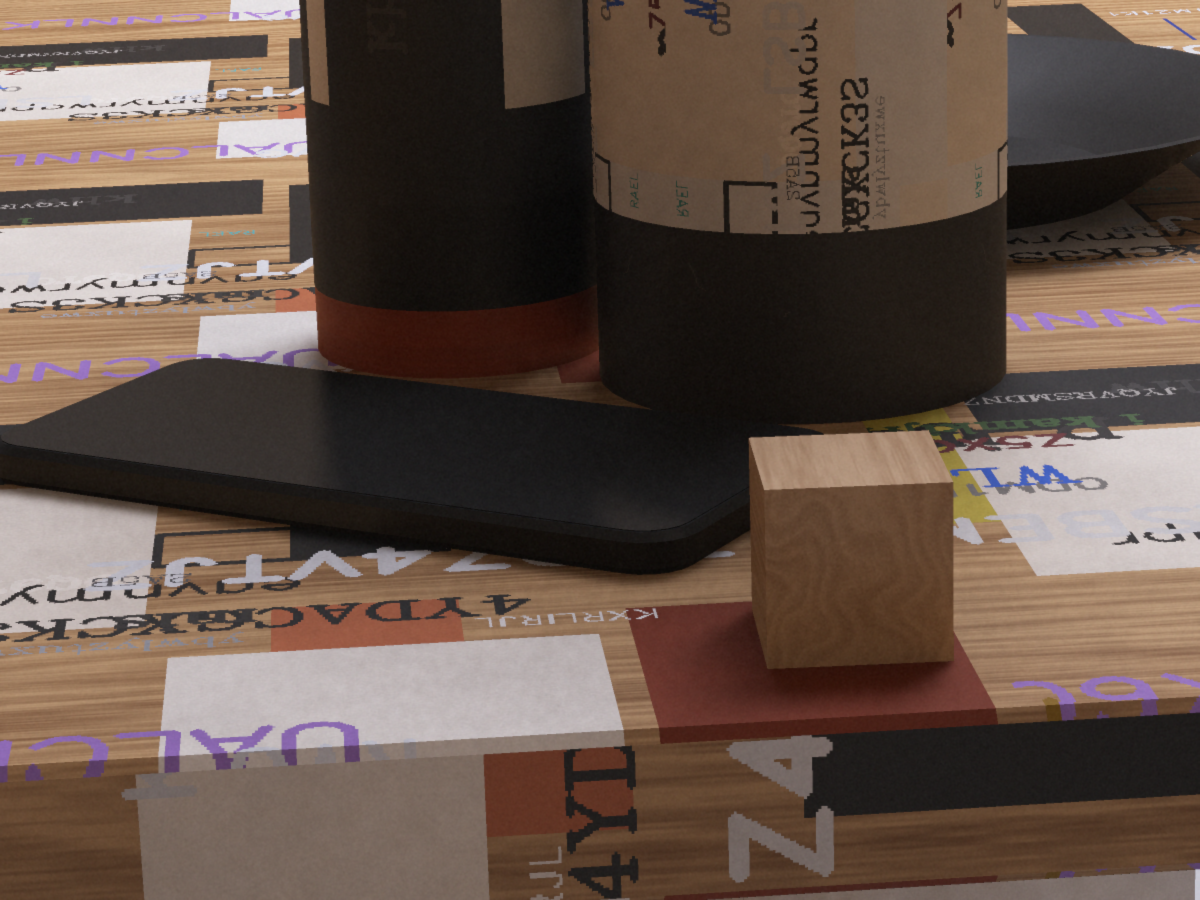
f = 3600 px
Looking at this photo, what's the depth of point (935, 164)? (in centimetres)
73.0 cm
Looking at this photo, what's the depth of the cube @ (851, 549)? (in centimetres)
59.0 cm
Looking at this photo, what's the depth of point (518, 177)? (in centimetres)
77.1 cm
